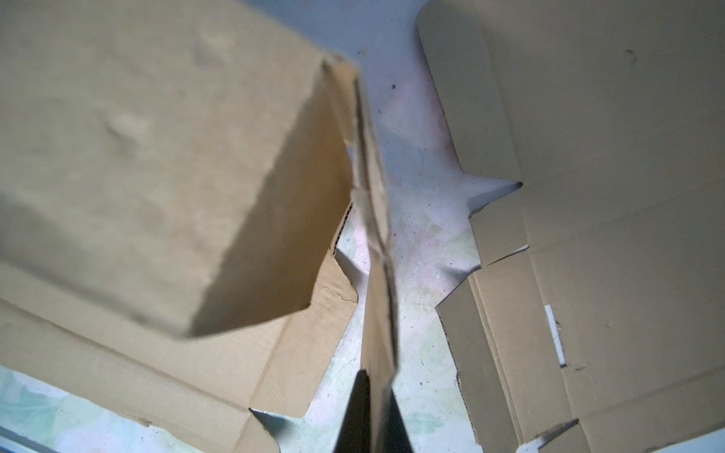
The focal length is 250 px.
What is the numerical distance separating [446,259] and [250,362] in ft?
0.610

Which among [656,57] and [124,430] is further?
[124,430]

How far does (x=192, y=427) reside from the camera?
223mm

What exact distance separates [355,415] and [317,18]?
0.769ft

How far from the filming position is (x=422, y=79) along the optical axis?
198 millimetres

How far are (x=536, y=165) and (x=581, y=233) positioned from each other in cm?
6.7

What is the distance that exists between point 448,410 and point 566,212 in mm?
191

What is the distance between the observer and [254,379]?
0.219 meters

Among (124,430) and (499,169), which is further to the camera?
(124,430)

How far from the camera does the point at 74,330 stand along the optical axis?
0.209m

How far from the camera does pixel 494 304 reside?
0.217 meters

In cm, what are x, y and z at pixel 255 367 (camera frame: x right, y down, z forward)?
(-9.7, 10.5, 21.8)

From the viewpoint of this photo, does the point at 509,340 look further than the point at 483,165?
Yes

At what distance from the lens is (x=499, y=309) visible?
21.8 cm

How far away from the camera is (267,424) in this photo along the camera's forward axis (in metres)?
0.228

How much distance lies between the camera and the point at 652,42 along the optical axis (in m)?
0.195

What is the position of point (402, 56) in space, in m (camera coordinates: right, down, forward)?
(0.026, -0.129, 0.195)

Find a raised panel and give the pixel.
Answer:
(137,157)
